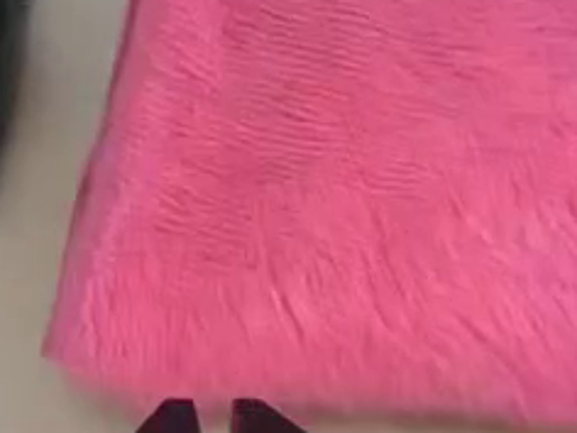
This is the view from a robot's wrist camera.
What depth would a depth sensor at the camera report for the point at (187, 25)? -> ~7.8 inches
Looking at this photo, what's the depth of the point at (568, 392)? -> ~6.3 inches
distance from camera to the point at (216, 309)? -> ~6.6 inches
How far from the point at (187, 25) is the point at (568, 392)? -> ~4.7 inches
